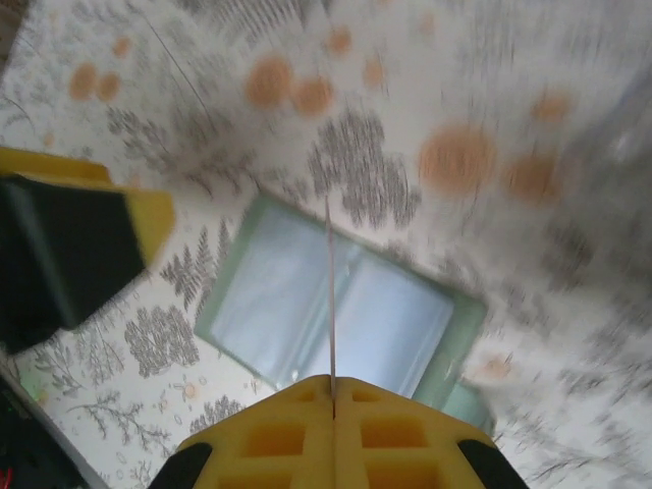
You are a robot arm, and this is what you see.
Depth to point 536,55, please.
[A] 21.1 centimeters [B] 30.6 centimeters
[A] 21.1 centimeters
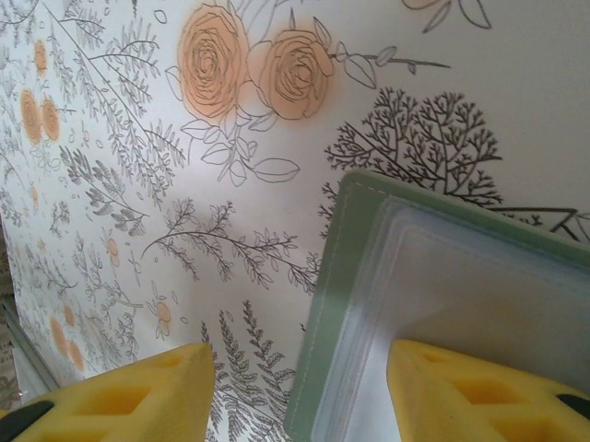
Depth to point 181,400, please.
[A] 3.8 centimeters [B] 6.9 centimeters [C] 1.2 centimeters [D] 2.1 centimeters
[B] 6.9 centimeters
